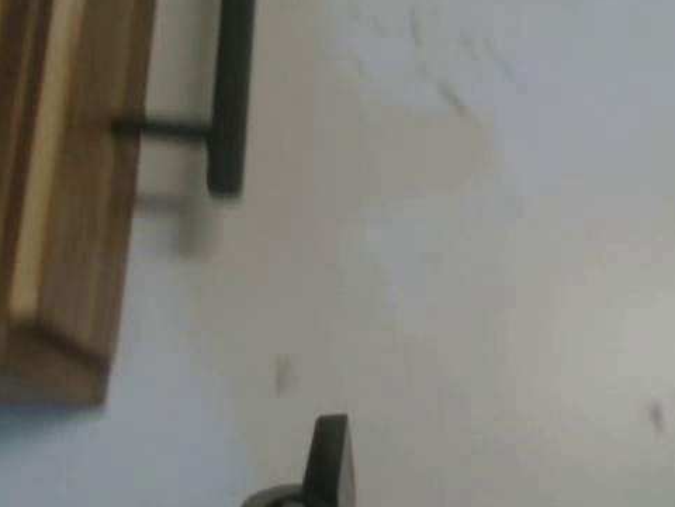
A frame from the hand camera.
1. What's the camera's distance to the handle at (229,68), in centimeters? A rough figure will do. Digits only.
39
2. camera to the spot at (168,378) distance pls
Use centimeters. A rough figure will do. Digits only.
40
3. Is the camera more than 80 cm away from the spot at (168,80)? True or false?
False
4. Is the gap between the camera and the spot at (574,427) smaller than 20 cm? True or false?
False
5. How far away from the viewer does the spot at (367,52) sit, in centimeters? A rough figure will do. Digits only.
46
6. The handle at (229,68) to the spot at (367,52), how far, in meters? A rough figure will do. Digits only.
0.10
